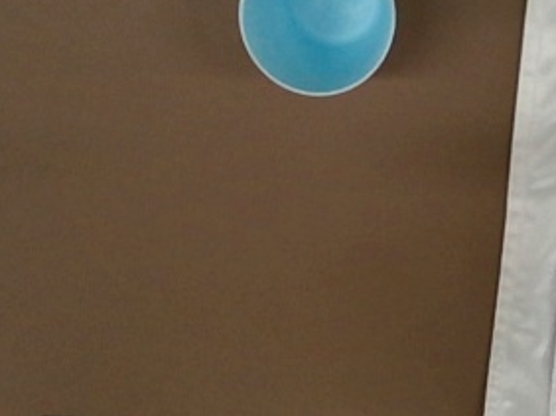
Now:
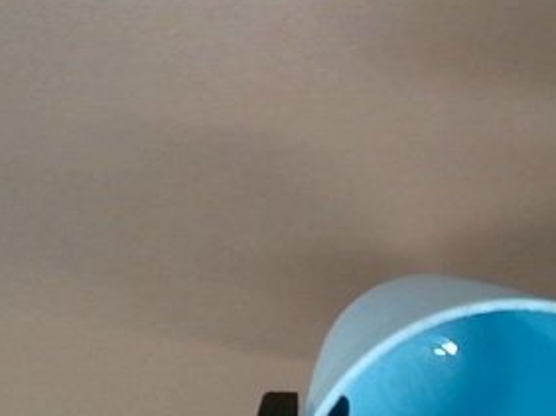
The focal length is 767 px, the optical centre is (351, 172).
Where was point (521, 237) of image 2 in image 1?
out of view
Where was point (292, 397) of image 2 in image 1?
on the gripper
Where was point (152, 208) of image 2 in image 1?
out of view
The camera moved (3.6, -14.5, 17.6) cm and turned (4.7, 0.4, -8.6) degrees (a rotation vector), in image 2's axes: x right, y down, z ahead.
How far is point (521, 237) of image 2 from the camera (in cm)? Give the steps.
In image 1: out of view, so can't triangulate
Depth ≈ 25.0 cm
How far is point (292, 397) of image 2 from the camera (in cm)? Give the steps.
In image 1: it moves with the camera, so can't triangulate
Depth ≈ 15.9 cm
